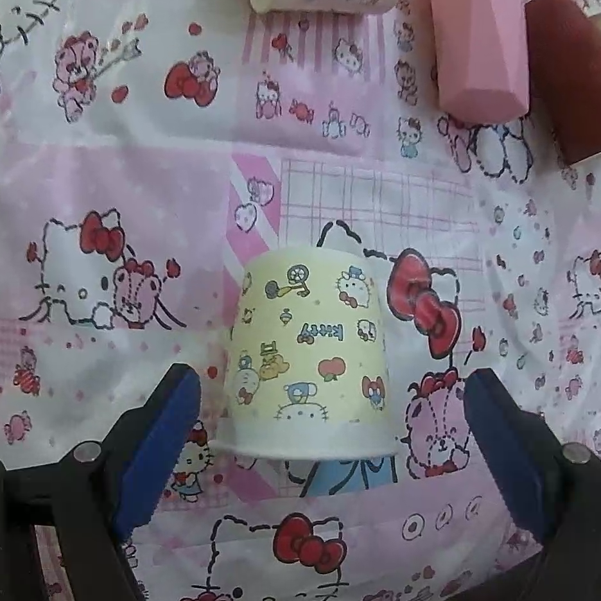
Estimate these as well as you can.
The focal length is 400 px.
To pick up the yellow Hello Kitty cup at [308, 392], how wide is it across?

Approx. 54mm

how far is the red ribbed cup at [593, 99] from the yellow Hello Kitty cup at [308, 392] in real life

Approx. 246mm

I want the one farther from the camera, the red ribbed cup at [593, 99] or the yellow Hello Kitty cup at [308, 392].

The red ribbed cup

